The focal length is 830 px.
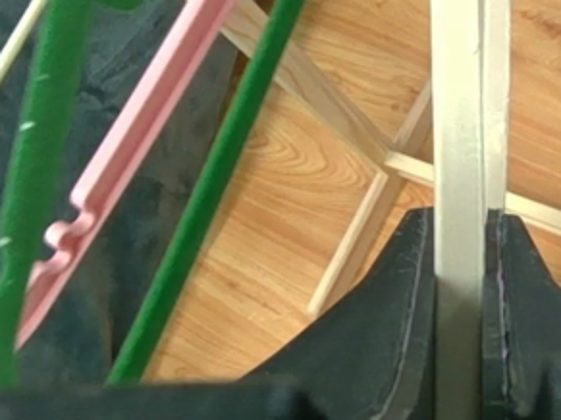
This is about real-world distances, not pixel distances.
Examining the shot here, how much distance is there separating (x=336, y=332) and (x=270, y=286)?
631 millimetres

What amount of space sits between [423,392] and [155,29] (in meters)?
0.62

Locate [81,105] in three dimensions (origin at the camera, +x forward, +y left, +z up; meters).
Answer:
(0.647, 0.141, 0.079)

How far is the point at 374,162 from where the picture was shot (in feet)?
2.12

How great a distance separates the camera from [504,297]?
0.10m

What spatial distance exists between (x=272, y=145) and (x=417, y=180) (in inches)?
6.37

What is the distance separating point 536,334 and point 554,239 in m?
0.55

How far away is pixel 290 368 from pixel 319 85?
49.0 centimetres

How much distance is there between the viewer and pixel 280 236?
731 millimetres

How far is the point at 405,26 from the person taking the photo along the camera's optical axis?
0.74m

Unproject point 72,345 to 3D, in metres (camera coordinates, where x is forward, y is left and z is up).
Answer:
(0.691, 0.152, -0.101)

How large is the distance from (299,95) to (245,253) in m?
0.23

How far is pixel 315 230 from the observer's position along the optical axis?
0.72 meters

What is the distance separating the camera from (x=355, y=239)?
0.67 m

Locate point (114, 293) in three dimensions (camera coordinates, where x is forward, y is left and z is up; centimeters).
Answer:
(71.3, 12.6, -6.5)

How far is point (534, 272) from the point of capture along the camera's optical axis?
105 millimetres

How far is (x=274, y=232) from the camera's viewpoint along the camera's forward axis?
28.98 inches

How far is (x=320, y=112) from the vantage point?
0.57m
